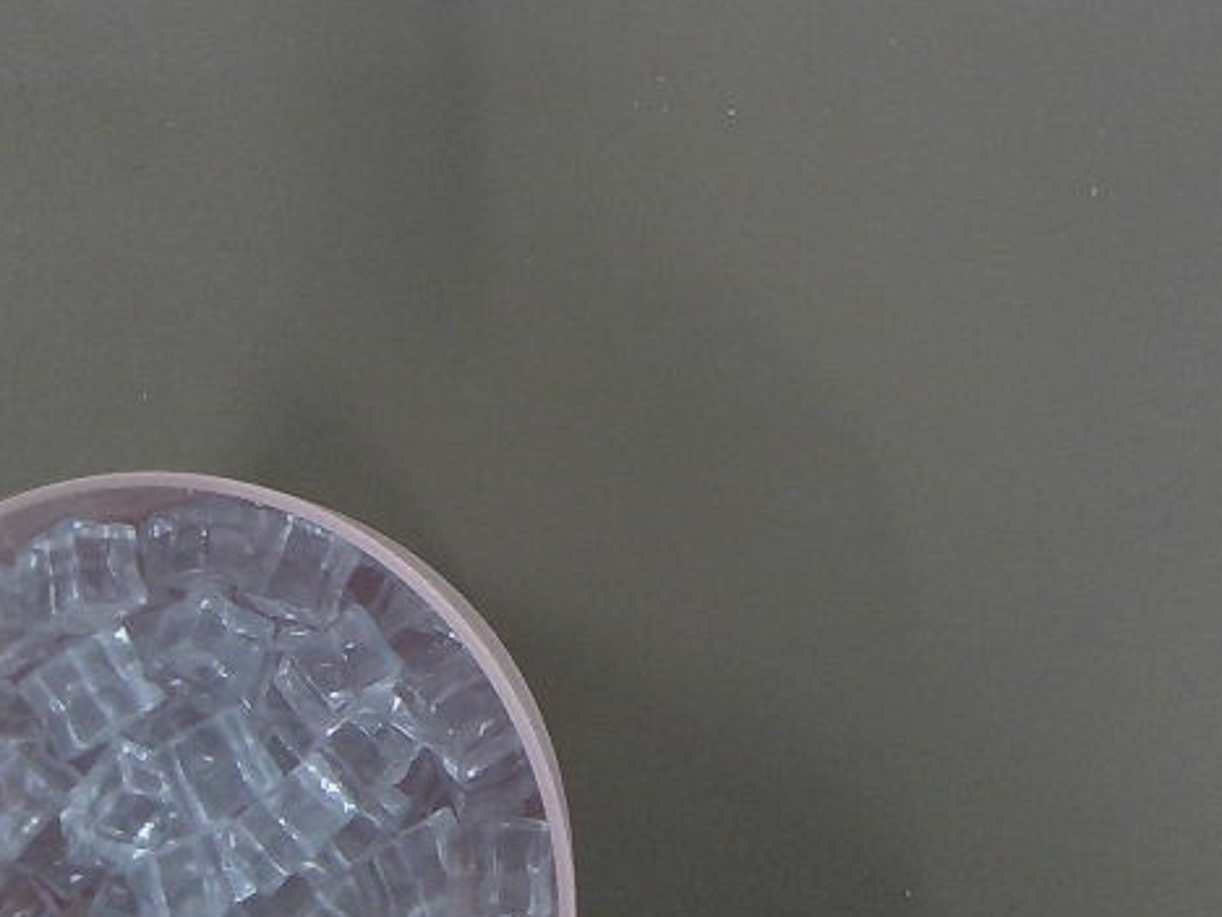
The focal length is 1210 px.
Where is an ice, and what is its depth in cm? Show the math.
Pixel: (87, 691)
Endpoints: (43, 720), (137, 663)
Span in the image = sqrt((137 - 43)**2 + (720 - 663)**2) = 110 px
Actual span ~ 2.7 cm
Distance = focal length * actual span / span in the image = 1210 * 2.7 / 110 = 29.7 cm
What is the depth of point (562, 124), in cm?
38.0
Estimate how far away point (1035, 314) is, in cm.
36.8
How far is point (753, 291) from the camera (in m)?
0.373
